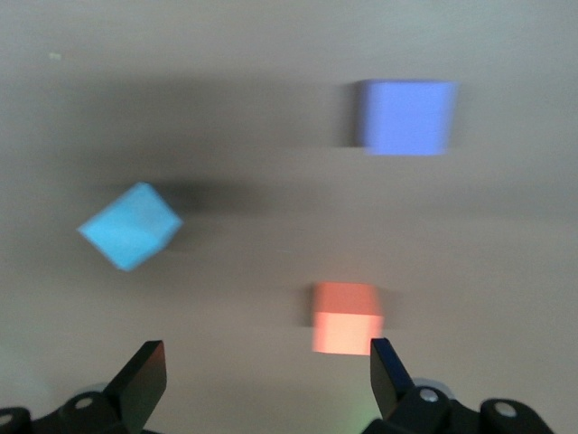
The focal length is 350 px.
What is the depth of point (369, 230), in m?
0.405
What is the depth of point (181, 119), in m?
0.363
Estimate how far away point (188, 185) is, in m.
0.394
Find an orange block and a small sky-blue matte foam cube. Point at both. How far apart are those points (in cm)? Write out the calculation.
Orange block: pixel (348, 318), depth ≈ 39.0 cm
Small sky-blue matte foam cube: pixel (137, 225), depth ≈ 34.9 cm
Difference across the image ≈ 24.1 cm
Depth difference = 39.0 - 34.9 = 4.1 cm
Distance = √(difference across the image² + depth difference²) = √(24.1² + 4.1²) = 24.4 cm
